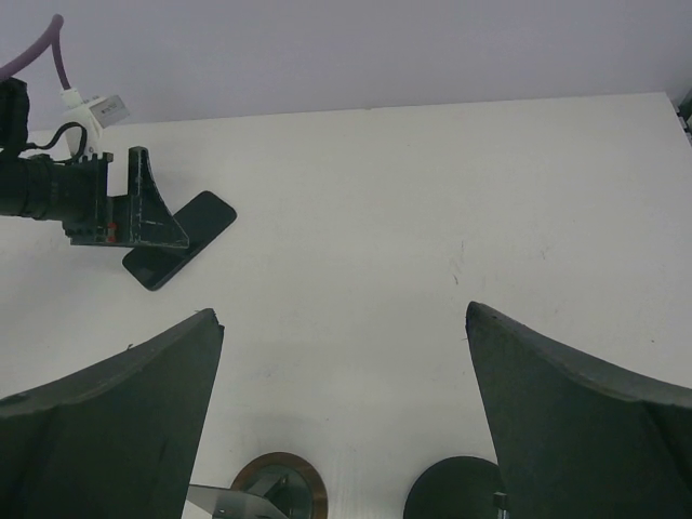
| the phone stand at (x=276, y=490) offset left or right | 5.9 cm to the left. |
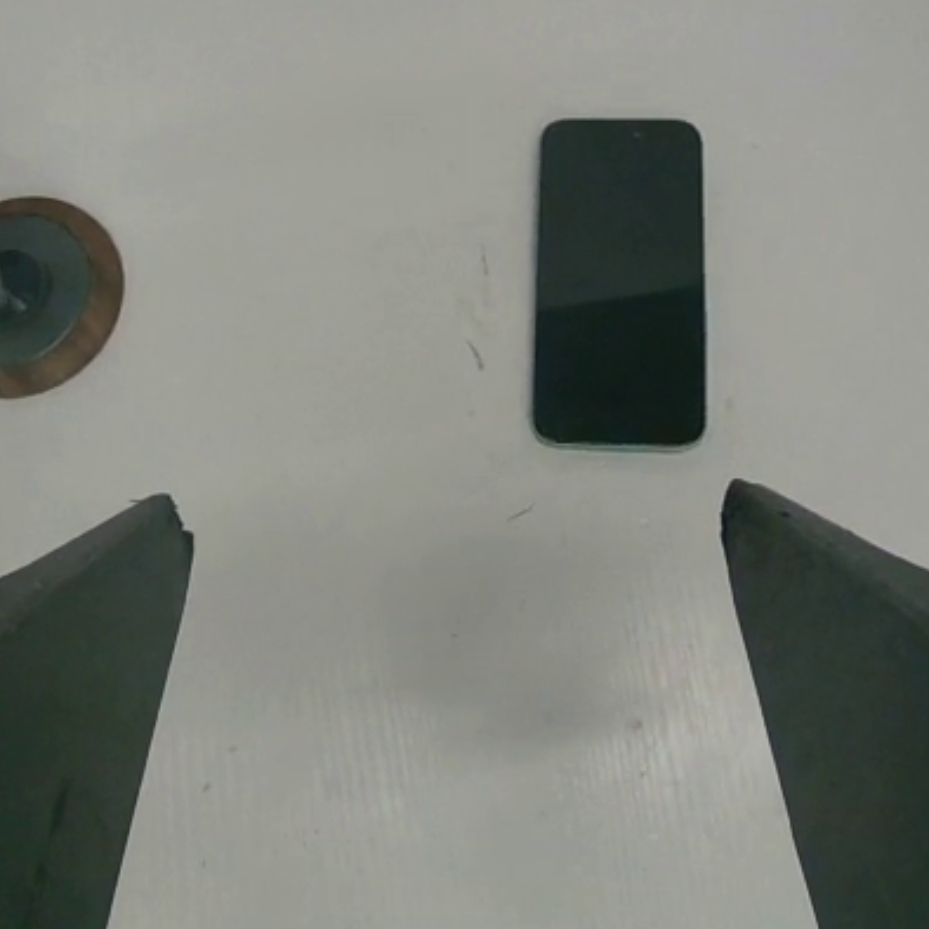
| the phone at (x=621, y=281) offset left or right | 6.8 cm to the right. |
